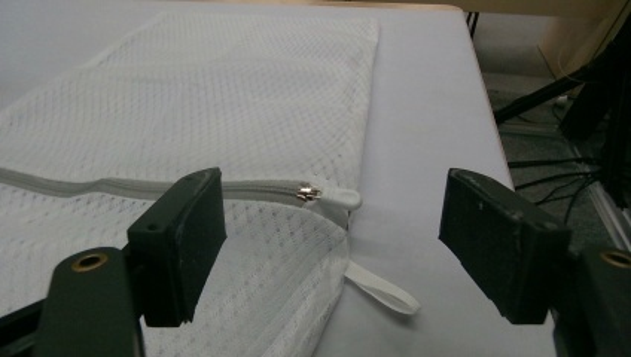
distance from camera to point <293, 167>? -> Roughly 20.8 cm.
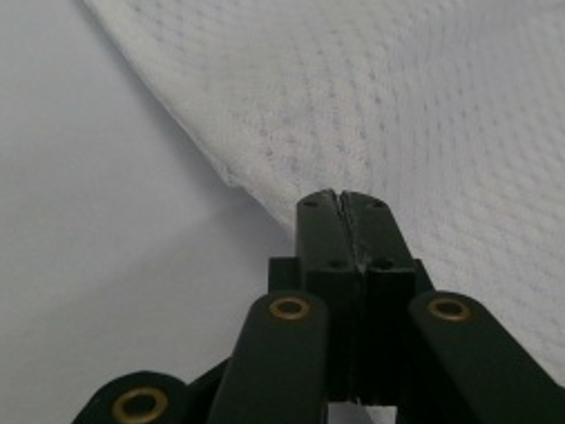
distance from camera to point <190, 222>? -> Roughly 12.8 cm.
